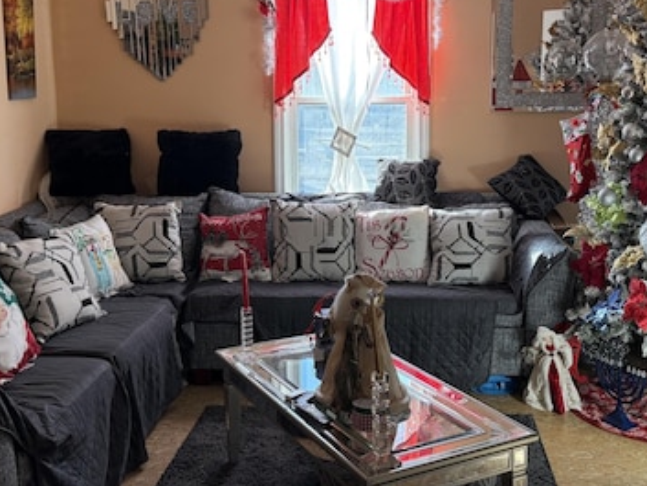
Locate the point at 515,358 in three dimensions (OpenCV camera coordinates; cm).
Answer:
(89, 53, 400)

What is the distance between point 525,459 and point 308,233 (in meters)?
2.02

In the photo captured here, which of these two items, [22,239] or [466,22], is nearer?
[22,239]

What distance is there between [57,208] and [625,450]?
318 cm

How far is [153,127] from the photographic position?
495cm

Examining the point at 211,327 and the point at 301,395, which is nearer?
the point at 301,395

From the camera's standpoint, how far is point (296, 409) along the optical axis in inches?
106

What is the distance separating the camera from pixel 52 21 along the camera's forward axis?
16.0 feet

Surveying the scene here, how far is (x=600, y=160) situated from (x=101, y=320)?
7.70 feet

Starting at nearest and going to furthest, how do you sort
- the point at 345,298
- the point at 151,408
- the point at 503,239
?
the point at 345,298 < the point at 151,408 < the point at 503,239

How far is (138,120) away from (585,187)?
2535 mm

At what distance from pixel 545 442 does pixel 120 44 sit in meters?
3.16

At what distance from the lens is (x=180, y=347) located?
4129mm

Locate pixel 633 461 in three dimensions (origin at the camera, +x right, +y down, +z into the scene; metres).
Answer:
(1.21, 0.85, 3.38)

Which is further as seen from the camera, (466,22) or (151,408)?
(466,22)

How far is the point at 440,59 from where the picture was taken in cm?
473

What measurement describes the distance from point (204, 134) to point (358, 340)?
8.19 feet

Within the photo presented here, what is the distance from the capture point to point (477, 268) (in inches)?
164

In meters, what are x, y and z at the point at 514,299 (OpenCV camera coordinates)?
(0.89, 0.26, 3.99)

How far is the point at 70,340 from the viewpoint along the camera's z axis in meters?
3.38

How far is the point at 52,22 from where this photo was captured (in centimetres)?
488

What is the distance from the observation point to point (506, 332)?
398cm

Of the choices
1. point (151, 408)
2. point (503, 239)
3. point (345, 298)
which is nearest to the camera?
point (345, 298)
